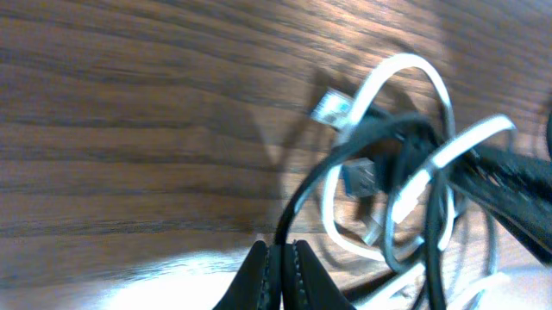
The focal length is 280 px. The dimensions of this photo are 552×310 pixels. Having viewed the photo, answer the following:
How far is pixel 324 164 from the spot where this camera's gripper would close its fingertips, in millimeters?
37

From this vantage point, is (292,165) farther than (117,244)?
Yes

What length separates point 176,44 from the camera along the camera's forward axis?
7.7 centimetres

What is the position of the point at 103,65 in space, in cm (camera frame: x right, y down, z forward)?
(-4.4, -2.3, 7.0)

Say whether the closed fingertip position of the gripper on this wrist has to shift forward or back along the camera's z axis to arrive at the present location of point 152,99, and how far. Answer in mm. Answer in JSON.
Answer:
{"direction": "back", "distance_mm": 18}

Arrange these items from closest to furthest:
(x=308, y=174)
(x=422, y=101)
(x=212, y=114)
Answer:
(x=212, y=114) → (x=308, y=174) → (x=422, y=101)

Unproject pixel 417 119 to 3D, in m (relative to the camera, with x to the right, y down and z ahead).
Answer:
(0.063, -0.017, 0.127)

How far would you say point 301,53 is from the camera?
0.095 meters

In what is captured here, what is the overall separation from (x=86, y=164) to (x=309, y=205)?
2.94 inches

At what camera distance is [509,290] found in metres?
0.229

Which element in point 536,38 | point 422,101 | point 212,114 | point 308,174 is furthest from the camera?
point 536,38

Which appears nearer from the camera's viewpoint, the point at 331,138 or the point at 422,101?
the point at 331,138

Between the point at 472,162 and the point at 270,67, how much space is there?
90 millimetres

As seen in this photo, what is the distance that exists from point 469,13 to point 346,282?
0.461ft

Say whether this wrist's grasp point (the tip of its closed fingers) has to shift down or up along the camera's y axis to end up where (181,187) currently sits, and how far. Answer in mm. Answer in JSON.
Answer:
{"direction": "up", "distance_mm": 24}

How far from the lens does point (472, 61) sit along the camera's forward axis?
0.140m

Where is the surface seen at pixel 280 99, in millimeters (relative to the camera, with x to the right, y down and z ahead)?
(1, -19, 95)

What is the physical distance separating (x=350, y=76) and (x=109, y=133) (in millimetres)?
83

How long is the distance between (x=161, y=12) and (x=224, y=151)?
1.67 inches

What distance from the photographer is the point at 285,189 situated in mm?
104

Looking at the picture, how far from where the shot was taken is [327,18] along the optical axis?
0.097 m

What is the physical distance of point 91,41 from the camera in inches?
2.69

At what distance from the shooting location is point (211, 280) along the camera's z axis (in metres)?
0.098

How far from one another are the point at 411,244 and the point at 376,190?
47 mm

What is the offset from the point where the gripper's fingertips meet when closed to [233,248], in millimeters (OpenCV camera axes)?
(-15, -1, 4)

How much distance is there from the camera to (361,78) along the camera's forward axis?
0.360 ft

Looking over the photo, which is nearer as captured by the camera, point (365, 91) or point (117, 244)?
point (117, 244)
